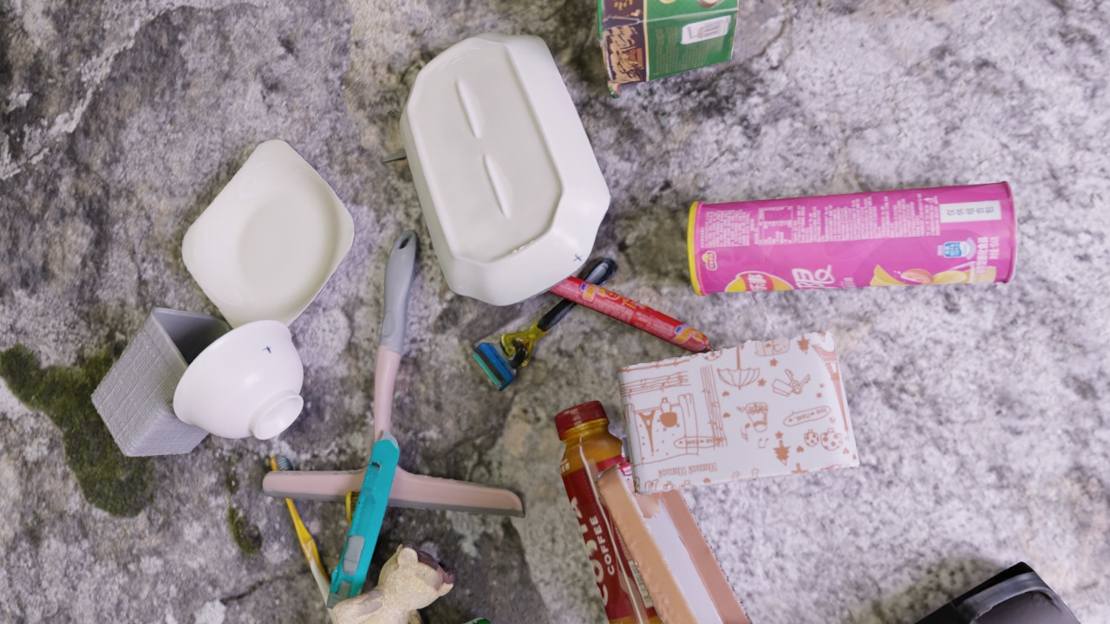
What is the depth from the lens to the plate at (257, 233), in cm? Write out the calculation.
Edges: (322, 177), (215, 306)
Actual span across the line of sight ≈ 16.1 cm
Span in the image = √((322 - 215)² + (306 - 177)²) = 168 px
Focal length ≈ 800 px
Depth = focal length × actual span / span in the image = 800 × 16.1 / 168 = 76.7 cm
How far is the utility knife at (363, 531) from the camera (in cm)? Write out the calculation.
Edges: (388, 432), (331, 608)
Actual span across the line of sight ≈ 15.3 cm
Span in the image = √((388 - 331)² + (608 - 432)²) = 185 px
Depth = focal length × actual span / span in the image = 800 × 15.3 / 185 = 66.2 cm
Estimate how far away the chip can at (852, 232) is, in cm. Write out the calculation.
Edges: (686, 242), (1016, 230)
Actual span across the line of sight ≈ 23.6 cm
Span in the image = √((1016 - 686)² + (242 - 230)²) = 330 px
Depth = focal length × actual span / span in the image = 800 × 23.6 / 330 = 57.2 cm
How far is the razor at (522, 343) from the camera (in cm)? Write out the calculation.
Edges: (480, 367), (617, 264)
Actual span across the line of sight ≈ 14.2 cm
Span in the image = √((617 - 480)² + (367 - 264)²) = 171 px
Depth = focal length × actual span / span in the image = 800 × 14.2 / 171 = 66.4 cm
